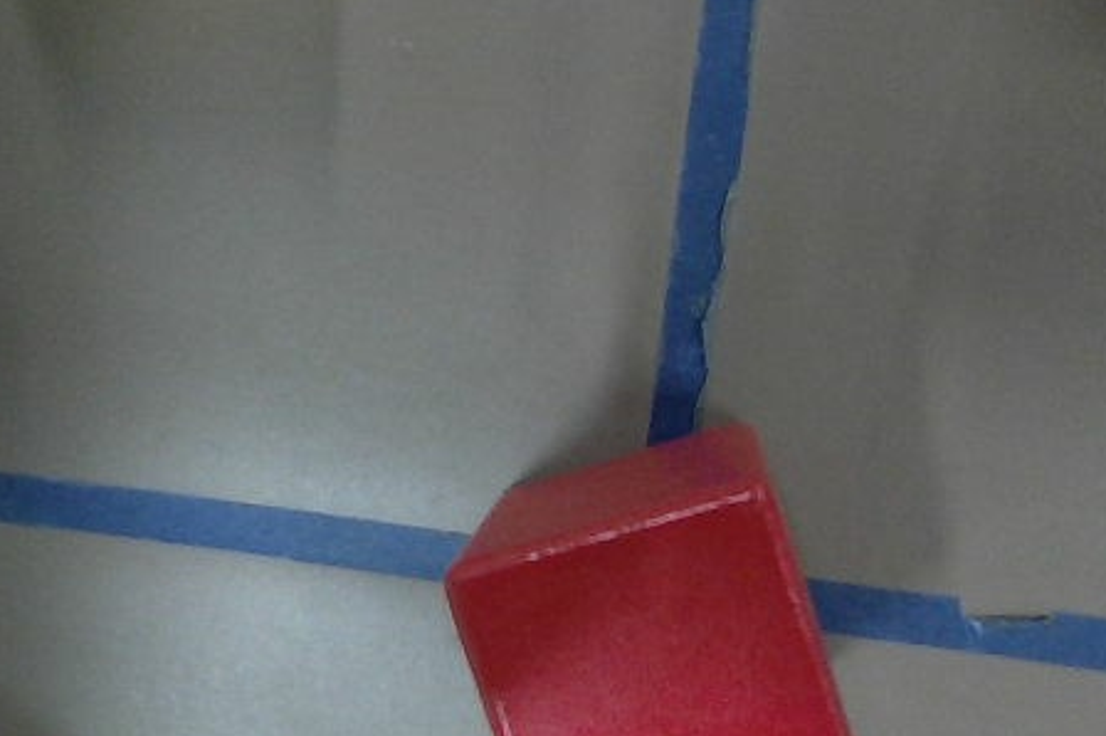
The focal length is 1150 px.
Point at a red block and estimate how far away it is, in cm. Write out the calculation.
Pixel: (628, 596)
Opposite edges: (485, 703), (809, 606)
Size in the image = √((809 − 485)² + (703 − 606)²) = 338 px
Real size ≈ 4.9 cm
Depth = focal length × real size / size in the image = 1150 × 4.9 / 338 = 16.7 cm
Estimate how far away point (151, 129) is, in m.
0.208
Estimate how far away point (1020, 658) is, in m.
0.206
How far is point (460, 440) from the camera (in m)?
0.211
